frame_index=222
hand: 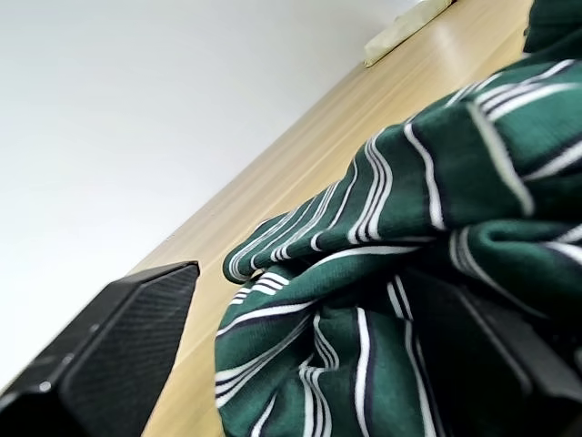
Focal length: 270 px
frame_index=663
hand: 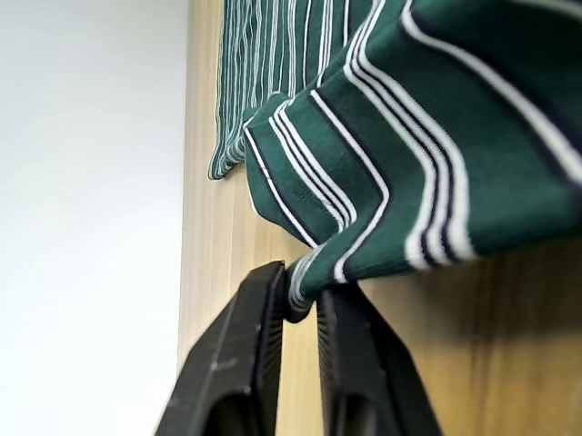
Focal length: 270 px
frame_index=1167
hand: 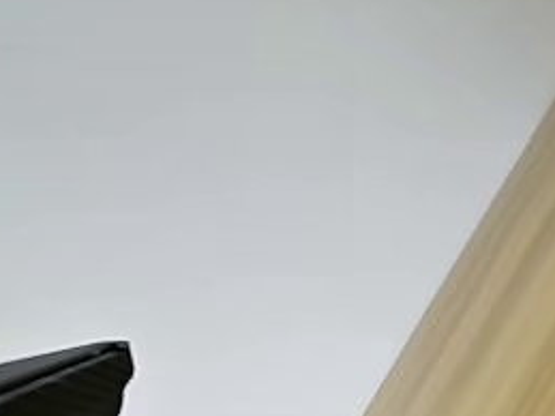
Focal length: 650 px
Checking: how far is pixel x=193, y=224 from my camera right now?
approx. 0.581 m

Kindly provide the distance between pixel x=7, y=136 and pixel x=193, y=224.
approx. 0.160 m

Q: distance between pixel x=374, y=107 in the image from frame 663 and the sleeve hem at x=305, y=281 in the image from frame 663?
approx. 0.057 m

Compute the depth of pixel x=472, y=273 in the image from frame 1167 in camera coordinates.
approx. 0.546 m

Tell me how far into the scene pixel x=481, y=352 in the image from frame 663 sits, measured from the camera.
approx. 0.079 m

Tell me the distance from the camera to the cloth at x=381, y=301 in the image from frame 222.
approx. 0.083 m

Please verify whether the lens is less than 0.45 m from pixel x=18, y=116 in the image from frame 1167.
no

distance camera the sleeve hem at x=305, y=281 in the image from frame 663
approx. 0.079 m

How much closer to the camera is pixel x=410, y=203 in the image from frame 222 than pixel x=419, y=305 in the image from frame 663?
0.021 m

